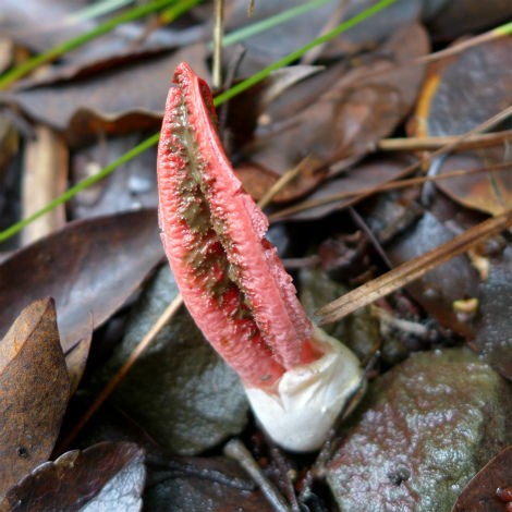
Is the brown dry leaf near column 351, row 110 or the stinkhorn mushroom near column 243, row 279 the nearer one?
the stinkhorn mushroom
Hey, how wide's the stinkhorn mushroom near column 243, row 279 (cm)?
1.9cm
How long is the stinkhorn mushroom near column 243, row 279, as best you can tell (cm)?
7.6cm
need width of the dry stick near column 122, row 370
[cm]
0.2cm
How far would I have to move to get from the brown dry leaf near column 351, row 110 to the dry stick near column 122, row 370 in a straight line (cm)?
8.7cm
